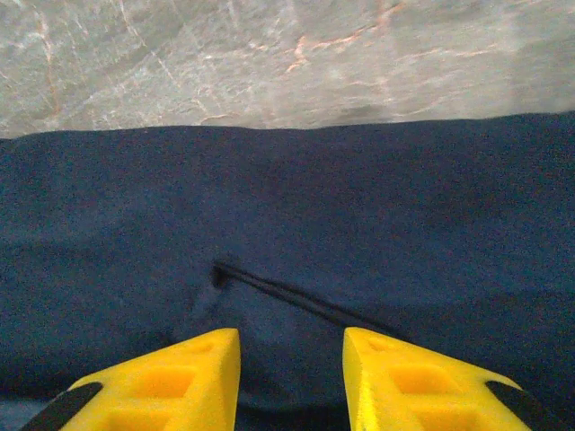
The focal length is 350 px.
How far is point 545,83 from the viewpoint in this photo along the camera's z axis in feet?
0.388

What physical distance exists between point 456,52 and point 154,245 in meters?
0.126

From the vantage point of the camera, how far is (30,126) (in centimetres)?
15.5

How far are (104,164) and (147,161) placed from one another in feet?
0.059

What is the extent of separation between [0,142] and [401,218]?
0.548 feet

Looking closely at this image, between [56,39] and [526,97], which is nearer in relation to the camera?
[526,97]

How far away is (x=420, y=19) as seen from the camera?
121mm

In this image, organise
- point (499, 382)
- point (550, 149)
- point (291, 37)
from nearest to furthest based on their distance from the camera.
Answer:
1. point (499, 382)
2. point (550, 149)
3. point (291, 37)

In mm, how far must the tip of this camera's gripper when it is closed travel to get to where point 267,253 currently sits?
35

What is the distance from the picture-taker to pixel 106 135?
139mm

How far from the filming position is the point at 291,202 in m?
0.121

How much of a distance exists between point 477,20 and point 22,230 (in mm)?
182

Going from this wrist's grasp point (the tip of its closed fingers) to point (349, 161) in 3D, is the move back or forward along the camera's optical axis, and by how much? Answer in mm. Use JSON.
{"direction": "forward", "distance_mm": 25}

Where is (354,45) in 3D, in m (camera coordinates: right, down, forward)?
(0.023, -0.060, 0.126)

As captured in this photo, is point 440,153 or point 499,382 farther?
point 440,153

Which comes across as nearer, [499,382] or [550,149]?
[499,382]

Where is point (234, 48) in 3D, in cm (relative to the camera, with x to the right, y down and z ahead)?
(-2.2, -6.3, 13.3)

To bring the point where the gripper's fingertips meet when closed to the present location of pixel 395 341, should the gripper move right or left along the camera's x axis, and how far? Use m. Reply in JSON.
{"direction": "right", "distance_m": 0.024}

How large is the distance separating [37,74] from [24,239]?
7.2 centimetres

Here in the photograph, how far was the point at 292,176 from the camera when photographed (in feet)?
0.400

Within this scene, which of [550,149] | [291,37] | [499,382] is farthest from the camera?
[291,37]

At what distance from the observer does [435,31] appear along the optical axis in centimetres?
12.1

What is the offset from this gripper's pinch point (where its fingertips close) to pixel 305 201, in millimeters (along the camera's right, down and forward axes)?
(5, -39, 27)

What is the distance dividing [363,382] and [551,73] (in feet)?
0.392

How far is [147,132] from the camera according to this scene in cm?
13.6

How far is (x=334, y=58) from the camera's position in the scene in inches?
5.04

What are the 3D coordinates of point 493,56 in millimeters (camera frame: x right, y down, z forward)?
(69, -54, 119)
